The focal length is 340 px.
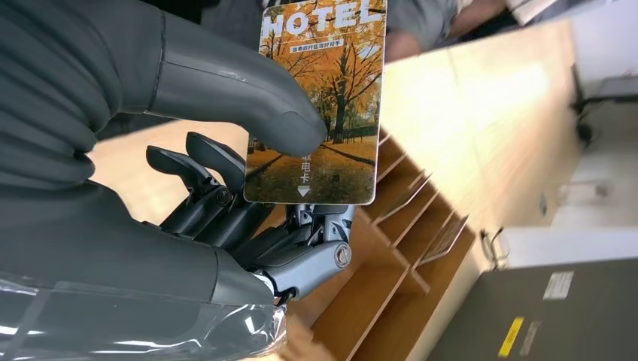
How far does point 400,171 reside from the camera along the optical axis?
0.407m
